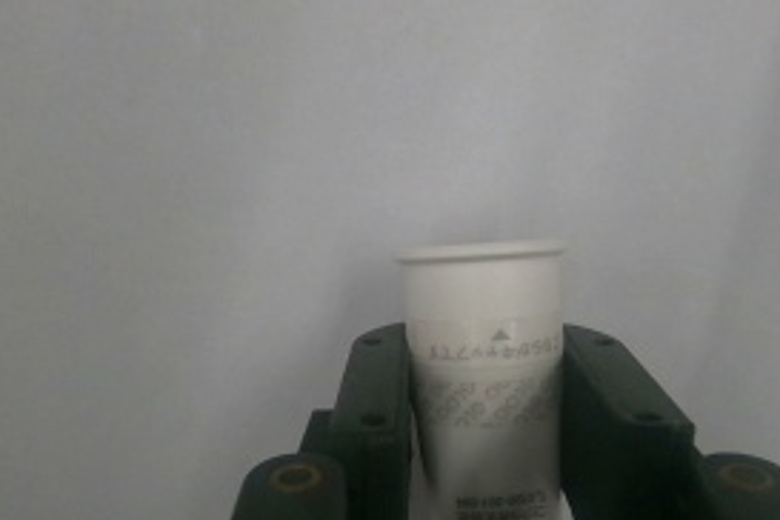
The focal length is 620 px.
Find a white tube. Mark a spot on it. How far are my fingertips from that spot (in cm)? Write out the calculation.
Where the fingertips would meet: pixel (462, 372), depth ≈ 11.2 cm
White tube: pixel (484, 287), depth ≈ 7.8 cm
Ahead = object depth − fingertip depth = 7.8 − 11.2 = -3.4 cm
Right of the fingertips ≈ 0.0 cm
Down from the fingertips ≈ -1.3 cm
Straight-line distance = √(ahead² + right² + down²) = √((-3.4)² + 0.0² + (-1.3)²) = 3.6 cm
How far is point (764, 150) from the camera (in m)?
0.118
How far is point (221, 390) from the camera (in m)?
0.113
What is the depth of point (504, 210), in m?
0.115
